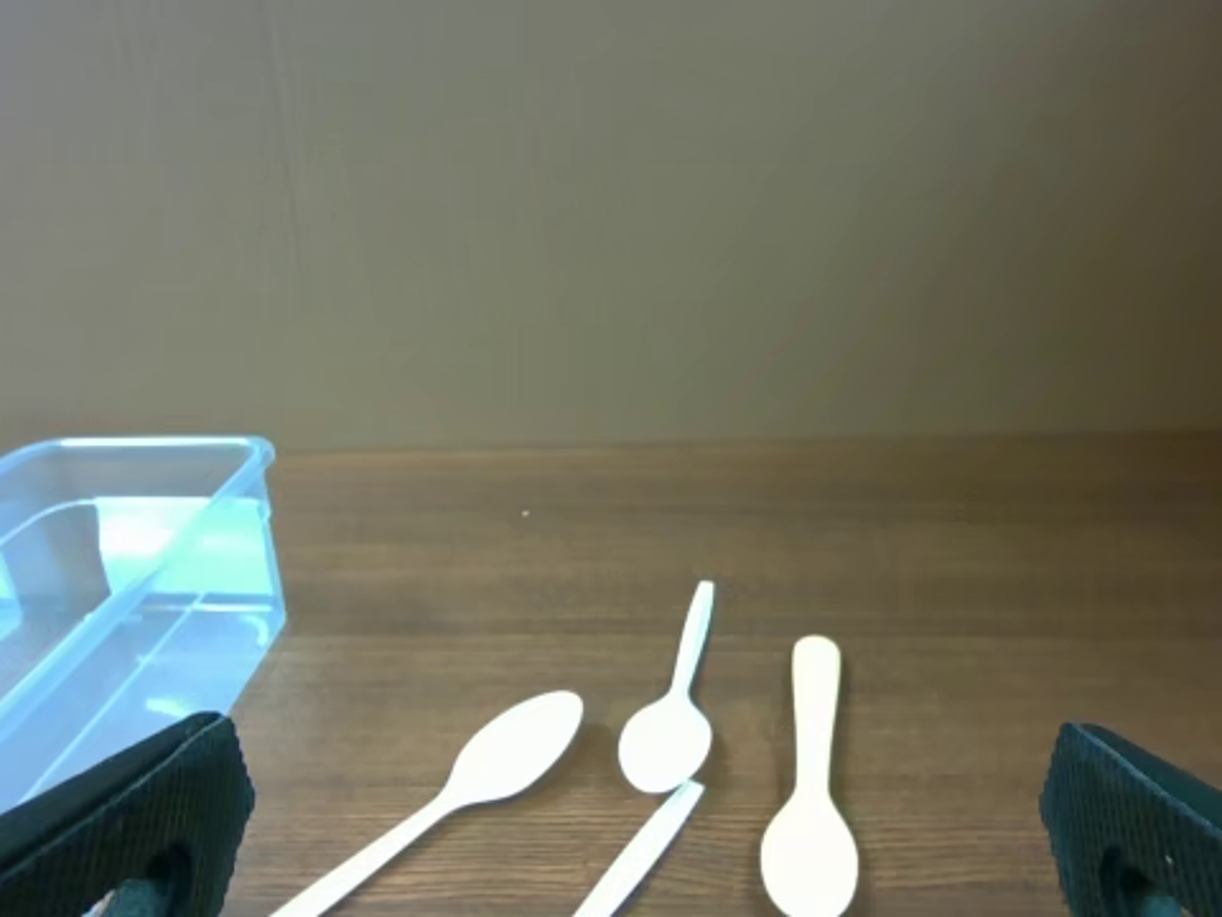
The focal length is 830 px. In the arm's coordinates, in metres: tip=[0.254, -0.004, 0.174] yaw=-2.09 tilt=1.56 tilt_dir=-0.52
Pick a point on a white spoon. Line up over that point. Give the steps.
White spoon: at (512, 750)
Going straight down, the gripper lands: below the picture
Offset right in the picture ≈ -0.059 m
Offset up in the picture ≈ 0.188 m
Picture right, in the arm's axes = (cos(yaw), sin(yaw)) = (cos(-2.09), sin(-2.09)) = (-0.496, -0.868)
Picture up, in the arm's axes = (-sin(yaw), cos(yaw)) = (0.868, -0.496)
Move = offset right * picture right + offset up * picture up = -0.059 * (-0.496, -0.868) + 0.188 * (0.868, -0.496) = (0.192, -0.042) m
Target = tip + move = (0.254, -0.004) + (0.192, -0.042) = (0.446, -0.046) m
Distance to move = sqrt(0.192^2 + (-0.042)^2) = 0.197 m
Lined up already (within 0.02 m)? 0.197 >= 0.02, so no
